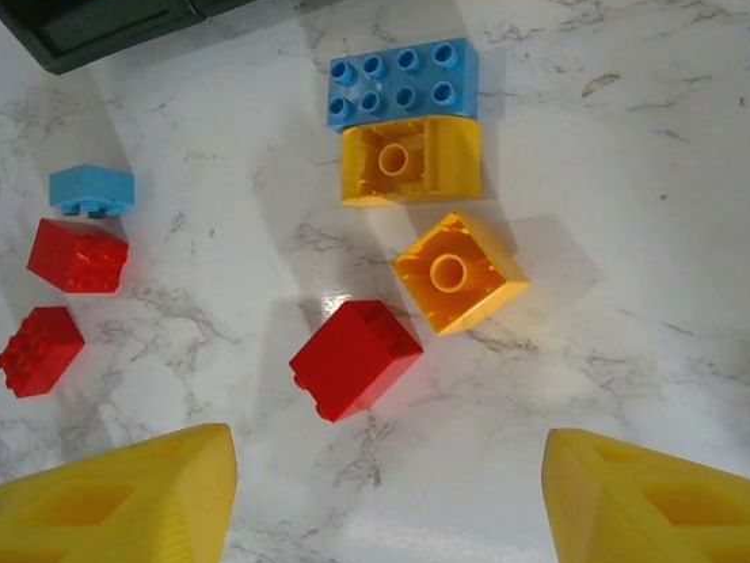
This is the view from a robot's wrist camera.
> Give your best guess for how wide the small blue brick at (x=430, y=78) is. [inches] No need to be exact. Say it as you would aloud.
One inch
